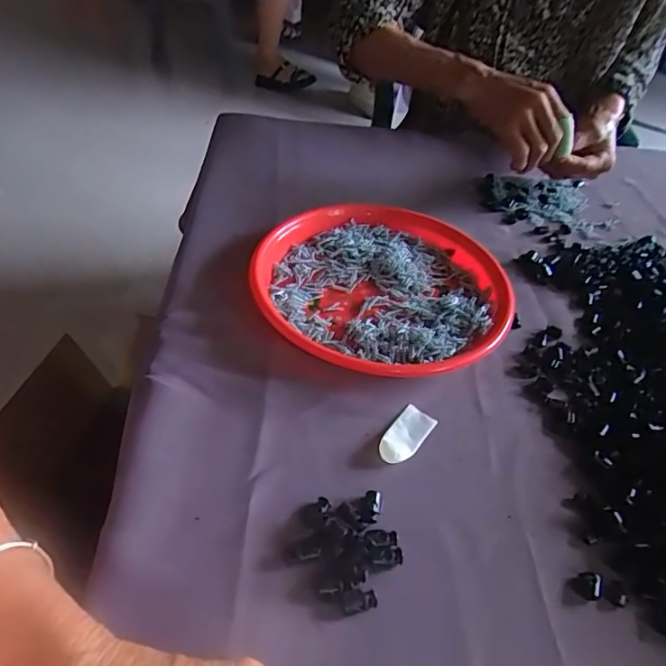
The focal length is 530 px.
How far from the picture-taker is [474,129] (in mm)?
744

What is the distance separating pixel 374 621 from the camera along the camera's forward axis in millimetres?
303

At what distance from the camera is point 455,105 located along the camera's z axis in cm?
69.7

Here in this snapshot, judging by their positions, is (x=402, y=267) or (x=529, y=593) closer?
(x=529, y=593)

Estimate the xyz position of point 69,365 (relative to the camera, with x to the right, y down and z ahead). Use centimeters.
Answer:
(-37.3, 4.7, 74.6)

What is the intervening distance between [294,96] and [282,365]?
6.037ft

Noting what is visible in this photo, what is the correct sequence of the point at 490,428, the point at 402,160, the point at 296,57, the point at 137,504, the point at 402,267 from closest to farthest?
1. the point at 137,504
2. the point at 490,428
3. the point at 402,267
4. the point at 402,160
5. the point at 296,57

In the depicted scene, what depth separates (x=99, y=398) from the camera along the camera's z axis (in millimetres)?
763

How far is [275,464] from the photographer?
1.218 ft

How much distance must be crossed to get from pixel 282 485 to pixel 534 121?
1.482ft

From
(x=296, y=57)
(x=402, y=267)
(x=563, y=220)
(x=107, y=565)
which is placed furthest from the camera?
(x=296, y=57)

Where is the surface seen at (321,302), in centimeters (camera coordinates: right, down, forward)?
(-1.1, -2.8, 49.0)

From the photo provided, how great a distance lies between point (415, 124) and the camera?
789 millimetres

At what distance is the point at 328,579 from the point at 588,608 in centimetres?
16.0

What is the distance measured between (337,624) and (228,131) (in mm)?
614

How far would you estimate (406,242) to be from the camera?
1.812 feet

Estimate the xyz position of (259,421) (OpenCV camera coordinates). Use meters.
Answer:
(-0.055, 0.067, 0.394)

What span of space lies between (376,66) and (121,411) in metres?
0.584

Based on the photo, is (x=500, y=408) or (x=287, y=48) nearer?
(x=500, y=408)

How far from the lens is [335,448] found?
388mm

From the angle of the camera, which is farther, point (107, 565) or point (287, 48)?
point (287, 48)

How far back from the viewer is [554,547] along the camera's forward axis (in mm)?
347

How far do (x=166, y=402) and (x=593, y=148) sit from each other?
547 mm
